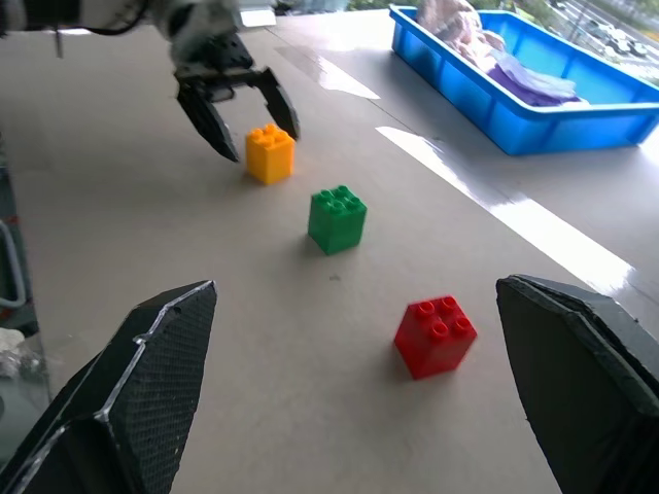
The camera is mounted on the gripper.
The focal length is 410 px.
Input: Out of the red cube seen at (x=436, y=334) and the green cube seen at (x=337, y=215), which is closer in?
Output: The red cube.
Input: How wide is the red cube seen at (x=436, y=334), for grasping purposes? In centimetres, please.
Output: 4.4 centimetres.
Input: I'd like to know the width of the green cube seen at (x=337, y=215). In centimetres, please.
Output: 3.9 centimetres.
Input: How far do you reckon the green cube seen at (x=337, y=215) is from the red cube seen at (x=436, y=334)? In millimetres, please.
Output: 106 millimetres.
